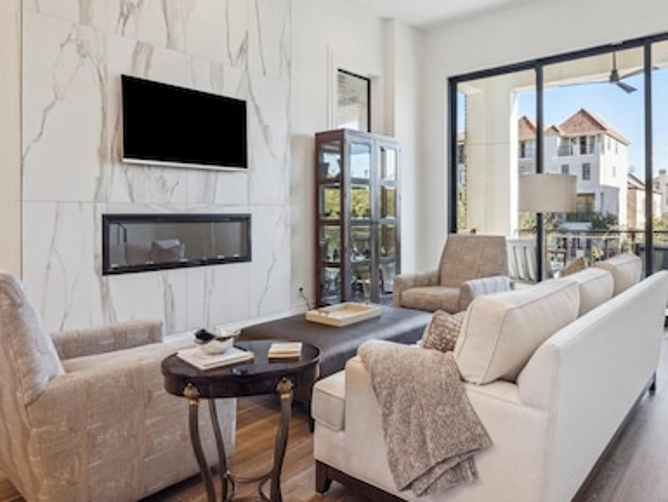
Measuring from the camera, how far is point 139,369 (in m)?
1.94

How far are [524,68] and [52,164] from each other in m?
4.89

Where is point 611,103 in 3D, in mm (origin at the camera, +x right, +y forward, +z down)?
(2979, 4813, -1580)

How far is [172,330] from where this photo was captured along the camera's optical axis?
13.2 feet

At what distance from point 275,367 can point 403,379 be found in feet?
1.47

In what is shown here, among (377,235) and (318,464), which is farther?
(377,235)

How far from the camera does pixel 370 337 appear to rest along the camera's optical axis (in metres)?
2.89

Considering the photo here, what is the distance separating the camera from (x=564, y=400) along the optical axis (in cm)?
147

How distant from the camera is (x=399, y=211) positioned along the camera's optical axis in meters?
5.70

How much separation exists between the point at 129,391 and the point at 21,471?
468 mm

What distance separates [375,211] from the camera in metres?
5.17

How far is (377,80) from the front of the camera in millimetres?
5864

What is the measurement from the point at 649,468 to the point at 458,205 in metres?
4.42

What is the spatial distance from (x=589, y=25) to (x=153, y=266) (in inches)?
193

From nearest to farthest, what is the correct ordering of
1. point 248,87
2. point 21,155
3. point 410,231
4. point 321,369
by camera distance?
point 321,369 → point 21,155 → point 248,87 → point 410,231

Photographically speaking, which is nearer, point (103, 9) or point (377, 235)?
point (103, 9)

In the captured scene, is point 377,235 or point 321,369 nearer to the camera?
point 321,369

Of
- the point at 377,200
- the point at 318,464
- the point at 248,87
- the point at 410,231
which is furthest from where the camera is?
the point at 410,231

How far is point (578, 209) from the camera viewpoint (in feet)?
16.7

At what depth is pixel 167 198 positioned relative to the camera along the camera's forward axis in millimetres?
3931

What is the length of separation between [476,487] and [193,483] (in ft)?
4.17

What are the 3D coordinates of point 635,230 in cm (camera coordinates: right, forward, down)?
(312, 470, -22)

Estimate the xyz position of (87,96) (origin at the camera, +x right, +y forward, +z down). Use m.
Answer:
(-1.70, 3.47, -1.09)
